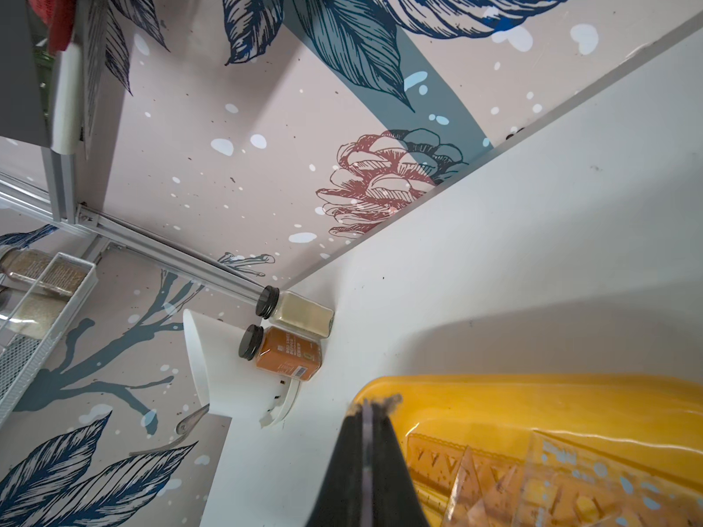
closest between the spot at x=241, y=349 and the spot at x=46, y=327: spot at x=241, y=349
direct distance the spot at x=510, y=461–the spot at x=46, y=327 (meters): 0.636
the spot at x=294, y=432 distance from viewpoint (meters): 0.413
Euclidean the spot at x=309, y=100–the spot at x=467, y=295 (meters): 0.285
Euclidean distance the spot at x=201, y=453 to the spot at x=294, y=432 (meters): 0.326
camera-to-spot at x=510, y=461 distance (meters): 0.189
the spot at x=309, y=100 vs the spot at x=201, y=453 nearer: spot at x=309, y=100
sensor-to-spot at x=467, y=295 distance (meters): 0.280
